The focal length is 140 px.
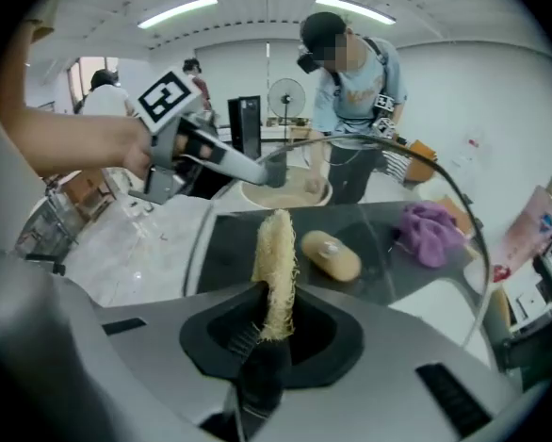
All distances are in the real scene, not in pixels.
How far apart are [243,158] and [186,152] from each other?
0.228 feet

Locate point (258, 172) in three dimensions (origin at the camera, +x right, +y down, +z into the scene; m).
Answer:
(-0.022, -0.059, 0.168)

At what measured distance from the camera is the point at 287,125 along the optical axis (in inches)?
127.53

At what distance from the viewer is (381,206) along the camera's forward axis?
0.770ft

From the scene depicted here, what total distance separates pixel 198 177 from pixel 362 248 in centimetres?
25.8

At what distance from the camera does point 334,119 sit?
24.46 inches

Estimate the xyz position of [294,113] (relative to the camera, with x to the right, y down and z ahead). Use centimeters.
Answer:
(37.4, -223.8, 249.6)

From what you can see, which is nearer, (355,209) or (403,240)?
(403,240)

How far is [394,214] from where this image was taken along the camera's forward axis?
0.215m

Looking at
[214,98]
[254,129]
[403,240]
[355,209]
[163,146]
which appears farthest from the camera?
[214,98]

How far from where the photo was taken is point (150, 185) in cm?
14.6

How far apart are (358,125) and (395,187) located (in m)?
1.692

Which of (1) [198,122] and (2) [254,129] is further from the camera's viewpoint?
(2) [254,129]

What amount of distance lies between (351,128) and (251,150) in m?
1.775

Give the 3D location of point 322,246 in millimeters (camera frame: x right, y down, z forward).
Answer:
(53, 29, 156)

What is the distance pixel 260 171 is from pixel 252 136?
7.151 ft

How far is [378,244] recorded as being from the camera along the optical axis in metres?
0.184

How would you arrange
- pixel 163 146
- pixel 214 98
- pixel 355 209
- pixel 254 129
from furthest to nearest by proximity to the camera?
pixel 214 98
pixel 254 129
pixel 355 209
pixel 163 146

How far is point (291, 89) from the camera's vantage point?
7.009 ft

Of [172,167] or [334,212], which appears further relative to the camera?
[334,212]

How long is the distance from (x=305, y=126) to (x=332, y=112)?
3.053 m

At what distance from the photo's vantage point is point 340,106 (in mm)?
567

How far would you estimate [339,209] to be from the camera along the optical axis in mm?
241
